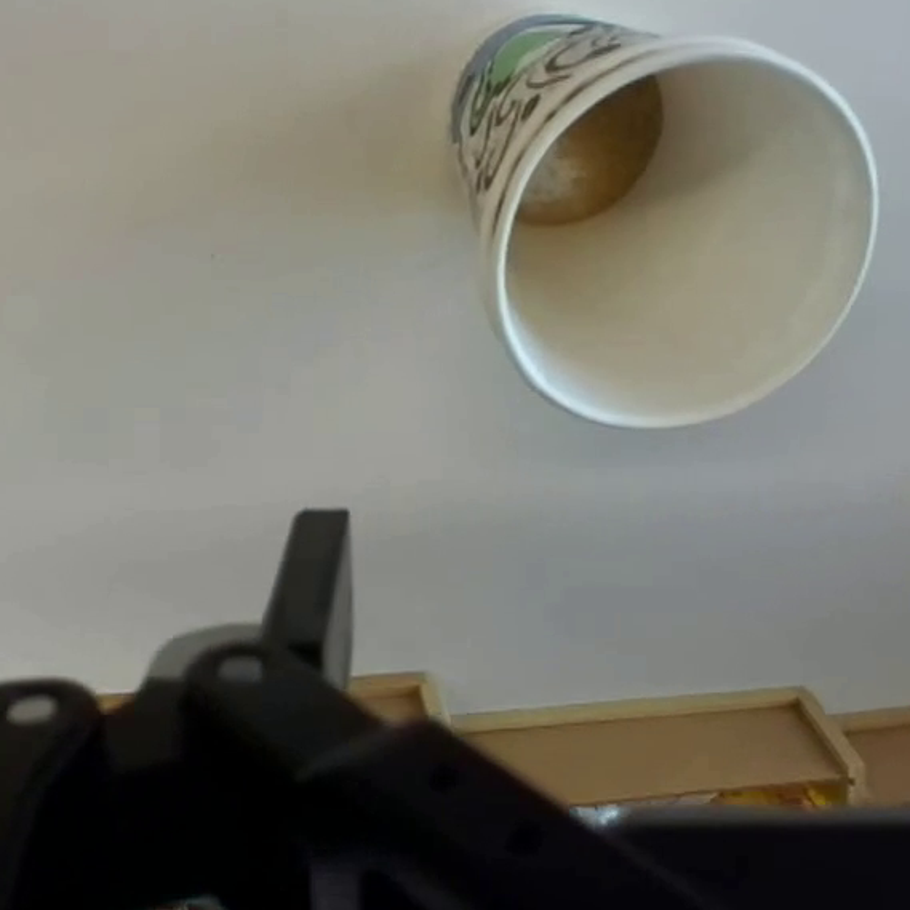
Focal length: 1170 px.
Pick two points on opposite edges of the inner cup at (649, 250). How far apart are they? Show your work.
Real span ≈ 9.2 cm
Endpoints: (623, 428), (682, 38)
Apparent span = √((682 − 623)² + (428 − 38)²) = 394 px
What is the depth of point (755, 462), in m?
0.446
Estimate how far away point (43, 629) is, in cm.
41.6
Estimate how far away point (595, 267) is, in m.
0.347
